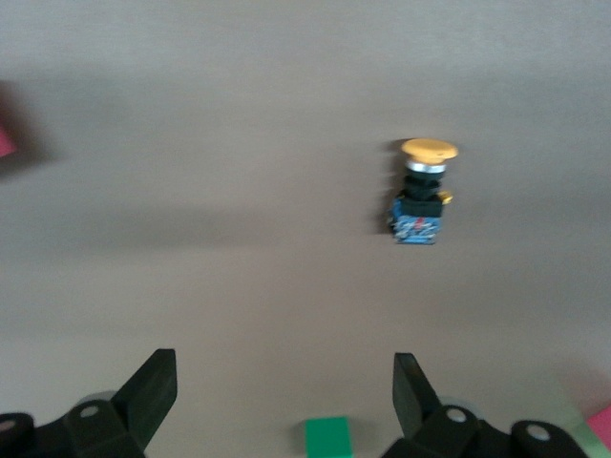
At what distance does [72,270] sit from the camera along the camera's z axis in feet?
1.091

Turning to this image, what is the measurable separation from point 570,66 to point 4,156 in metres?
0.437

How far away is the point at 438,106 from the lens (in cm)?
28.2

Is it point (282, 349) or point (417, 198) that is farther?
point (282, 349)

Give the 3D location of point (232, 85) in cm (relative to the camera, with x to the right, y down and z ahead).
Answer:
(-5.6, -10.9, 27.1)

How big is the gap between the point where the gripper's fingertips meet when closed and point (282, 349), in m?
0.225

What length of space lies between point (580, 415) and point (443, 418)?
473 mm

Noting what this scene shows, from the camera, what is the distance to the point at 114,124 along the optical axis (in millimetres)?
280

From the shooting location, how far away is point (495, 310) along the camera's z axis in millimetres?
368

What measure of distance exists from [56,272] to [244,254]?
0.172 metres

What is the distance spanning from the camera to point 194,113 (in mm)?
279

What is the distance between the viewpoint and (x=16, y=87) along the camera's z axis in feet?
0.874

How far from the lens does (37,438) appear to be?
9.9 cm

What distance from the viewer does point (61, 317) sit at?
354 mm

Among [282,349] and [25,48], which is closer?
[25,48]

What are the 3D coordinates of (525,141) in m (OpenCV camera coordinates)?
(0.175, -0.074, 0.296)

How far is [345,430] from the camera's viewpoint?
411mm

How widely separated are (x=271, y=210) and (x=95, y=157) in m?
0.144

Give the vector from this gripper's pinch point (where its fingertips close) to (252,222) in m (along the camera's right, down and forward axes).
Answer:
(-0.038, -0.071, 0.154)

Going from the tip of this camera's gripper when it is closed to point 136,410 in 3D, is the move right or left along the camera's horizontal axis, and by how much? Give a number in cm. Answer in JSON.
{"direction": "left", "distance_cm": 4.5}

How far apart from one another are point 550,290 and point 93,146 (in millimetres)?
430

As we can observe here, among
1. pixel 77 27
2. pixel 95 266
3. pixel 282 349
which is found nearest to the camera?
pixel 77 27

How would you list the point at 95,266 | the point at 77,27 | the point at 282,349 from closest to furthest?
1. the point at 77,27
2. the point at 95,266
3. the point at 282,349

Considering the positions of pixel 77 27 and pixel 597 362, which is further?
pixel 597 362

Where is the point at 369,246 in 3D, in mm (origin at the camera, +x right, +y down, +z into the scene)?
(55, 12, 332)

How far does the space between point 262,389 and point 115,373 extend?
0.511 feet

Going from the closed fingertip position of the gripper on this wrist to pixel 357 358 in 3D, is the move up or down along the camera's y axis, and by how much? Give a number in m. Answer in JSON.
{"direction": "down", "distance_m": 0.070}
